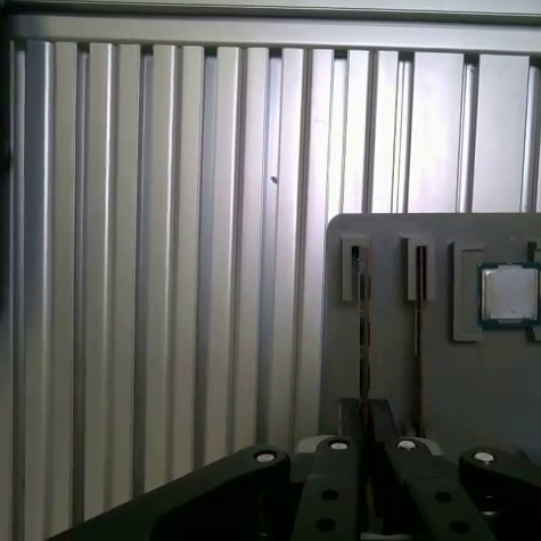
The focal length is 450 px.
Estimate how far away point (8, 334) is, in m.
0.28
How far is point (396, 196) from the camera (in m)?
0.27
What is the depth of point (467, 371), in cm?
27.0
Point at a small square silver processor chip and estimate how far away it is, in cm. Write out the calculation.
Location: (509, 285)
Opposite edges: (510, 263), (510, 325)
Apparent size = 325 - 263 = 62 px
Physical size ≈ 3.6 cm
Depth = focal length × physical size / apparent size = 450 × 3.6 / 62 = 26.1 cm
